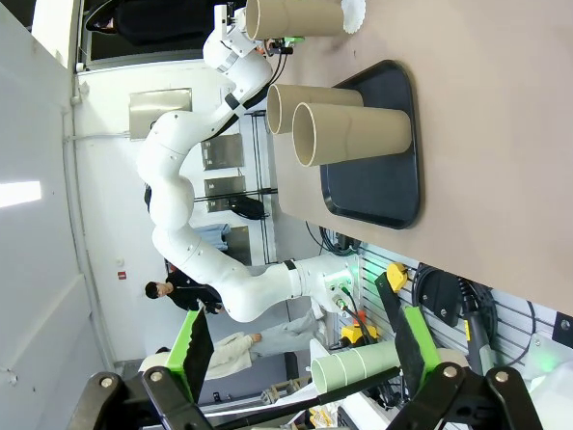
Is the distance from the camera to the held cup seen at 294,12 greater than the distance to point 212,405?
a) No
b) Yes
a
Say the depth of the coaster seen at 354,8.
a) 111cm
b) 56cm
b
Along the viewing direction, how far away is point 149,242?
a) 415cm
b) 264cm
a
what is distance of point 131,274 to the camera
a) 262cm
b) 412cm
b
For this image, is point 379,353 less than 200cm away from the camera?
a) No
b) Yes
b
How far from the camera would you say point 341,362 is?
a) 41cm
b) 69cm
b
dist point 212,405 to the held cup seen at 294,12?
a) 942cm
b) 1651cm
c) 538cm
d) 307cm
c
